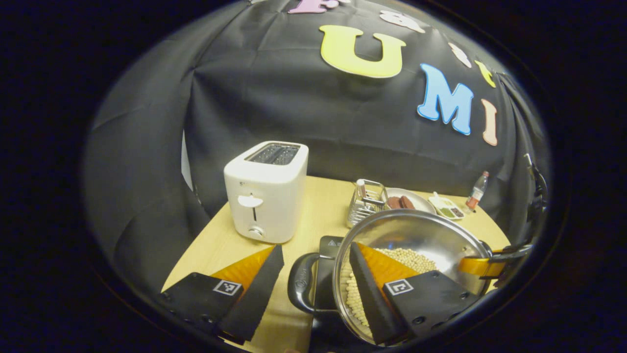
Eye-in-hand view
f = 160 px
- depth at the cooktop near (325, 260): 229 mm
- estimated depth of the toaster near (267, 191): 233 mm
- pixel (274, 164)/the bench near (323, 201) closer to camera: pixel (274, 164)
